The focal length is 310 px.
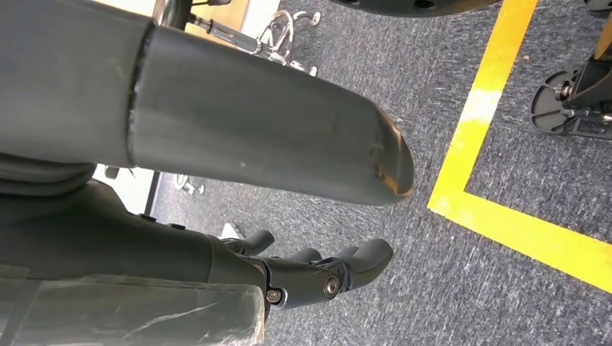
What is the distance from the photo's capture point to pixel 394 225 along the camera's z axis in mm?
784

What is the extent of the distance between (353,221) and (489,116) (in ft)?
1.45

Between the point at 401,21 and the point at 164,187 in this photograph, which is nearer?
the point at 401,21

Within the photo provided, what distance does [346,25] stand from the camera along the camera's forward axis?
3.401 feet

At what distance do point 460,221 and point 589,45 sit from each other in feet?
1.21

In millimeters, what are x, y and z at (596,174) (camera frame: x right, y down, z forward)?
(455, -4, 481)

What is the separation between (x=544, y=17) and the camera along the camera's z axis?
22.03 inches

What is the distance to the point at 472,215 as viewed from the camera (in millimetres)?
631

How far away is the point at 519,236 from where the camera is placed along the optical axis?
1.829 ft

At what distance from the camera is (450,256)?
0.66 m

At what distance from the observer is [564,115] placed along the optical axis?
1.663 ft

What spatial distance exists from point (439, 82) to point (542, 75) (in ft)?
0.69

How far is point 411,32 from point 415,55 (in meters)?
0.07

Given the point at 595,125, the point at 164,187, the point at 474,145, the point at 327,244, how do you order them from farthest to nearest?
the point at 164,187 → the point at 327,244 → the point at 474,145 → the point at 595,125

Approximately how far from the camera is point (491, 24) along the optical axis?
64.3 centimetres

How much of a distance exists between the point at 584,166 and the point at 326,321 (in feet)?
2.44

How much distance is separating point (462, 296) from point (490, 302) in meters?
0.05

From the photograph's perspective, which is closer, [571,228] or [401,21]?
[571,228]

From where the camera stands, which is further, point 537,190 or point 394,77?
point 394,77

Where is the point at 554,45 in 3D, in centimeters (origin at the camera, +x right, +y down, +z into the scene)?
(44.0, -23.2, 54.2)

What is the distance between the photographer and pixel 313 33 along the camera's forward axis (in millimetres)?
1193

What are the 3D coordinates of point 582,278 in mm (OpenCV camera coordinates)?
(434, 159, 482)

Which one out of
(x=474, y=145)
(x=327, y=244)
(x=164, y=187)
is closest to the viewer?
(x=474, y=145)
